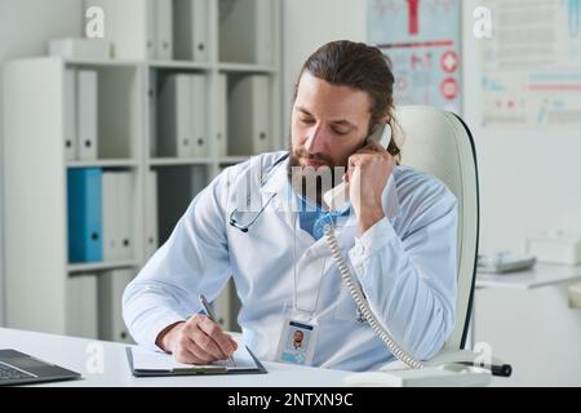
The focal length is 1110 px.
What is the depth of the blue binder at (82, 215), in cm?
400.8
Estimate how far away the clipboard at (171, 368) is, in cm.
183.2
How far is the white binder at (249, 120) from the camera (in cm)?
459.8
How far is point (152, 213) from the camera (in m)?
4.20
